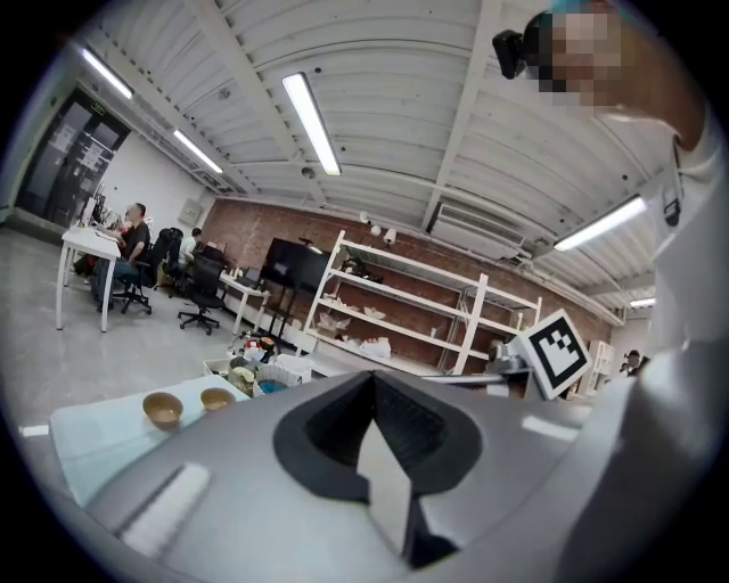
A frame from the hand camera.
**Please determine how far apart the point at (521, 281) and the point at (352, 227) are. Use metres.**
3.21 metres

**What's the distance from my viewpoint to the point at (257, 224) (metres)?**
3.29 metres

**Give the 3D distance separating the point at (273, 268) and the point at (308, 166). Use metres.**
1.64 metres

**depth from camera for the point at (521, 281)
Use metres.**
2.47 metres

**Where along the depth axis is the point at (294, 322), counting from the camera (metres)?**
2.82 metres

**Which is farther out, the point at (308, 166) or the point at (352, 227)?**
the point at (352, 227)

